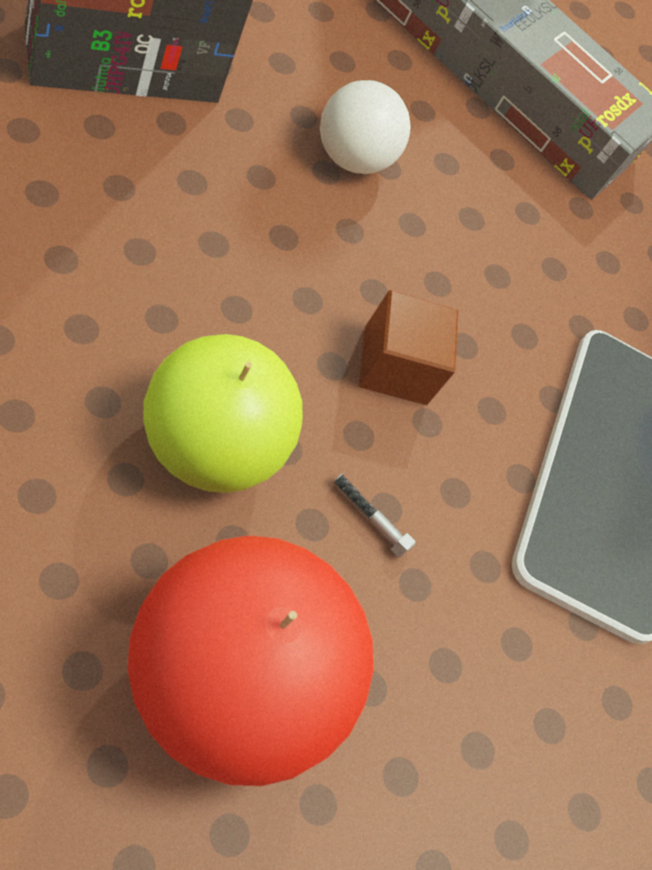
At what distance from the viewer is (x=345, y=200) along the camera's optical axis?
1.752 feet

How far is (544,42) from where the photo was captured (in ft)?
1.882

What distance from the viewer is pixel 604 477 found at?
0.498 m

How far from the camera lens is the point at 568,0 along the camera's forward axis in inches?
26.03

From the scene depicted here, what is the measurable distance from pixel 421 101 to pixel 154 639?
13.73 inches

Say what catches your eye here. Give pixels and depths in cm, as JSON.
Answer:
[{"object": "bolt", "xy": [376, 517], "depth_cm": 45.3}, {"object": "ball", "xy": [365, 127], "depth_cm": 50.9}]

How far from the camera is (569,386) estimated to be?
51.9cm

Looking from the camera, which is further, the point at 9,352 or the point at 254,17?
the point at 254,17

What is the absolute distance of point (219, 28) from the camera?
0.492m

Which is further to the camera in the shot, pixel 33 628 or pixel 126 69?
pixel 126 69

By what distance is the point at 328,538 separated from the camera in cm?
45.0

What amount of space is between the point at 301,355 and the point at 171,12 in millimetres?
158

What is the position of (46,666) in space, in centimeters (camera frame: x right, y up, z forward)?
(-9.9, -8.2, 39.2)

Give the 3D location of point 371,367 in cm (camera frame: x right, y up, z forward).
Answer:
(1.9, 2.9, 47.3)

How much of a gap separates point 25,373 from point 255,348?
9.5 centimetres

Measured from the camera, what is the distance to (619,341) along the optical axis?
0.539m

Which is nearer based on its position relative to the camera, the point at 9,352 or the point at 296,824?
the point at 296,824

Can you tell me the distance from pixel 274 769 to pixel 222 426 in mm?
121
